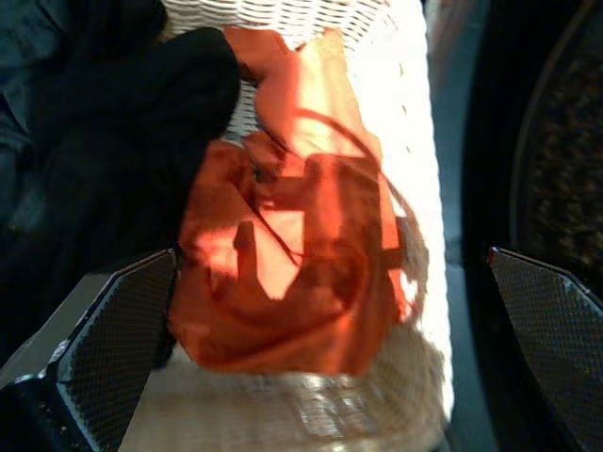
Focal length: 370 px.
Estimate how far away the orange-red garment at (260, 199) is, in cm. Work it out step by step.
Actual size ≈ 13.0 cm
Edges: (189, 198), (390, 203)
Size in pixels = √((390 - 189)² + (203 - 198)²) = 201 px
Distance from the camera = focal length · actual size / size in pixels = 370 · 13.0 / 201 = 23.9 cm
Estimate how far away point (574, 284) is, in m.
0.07
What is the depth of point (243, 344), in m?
0.24
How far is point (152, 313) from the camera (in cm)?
9.6
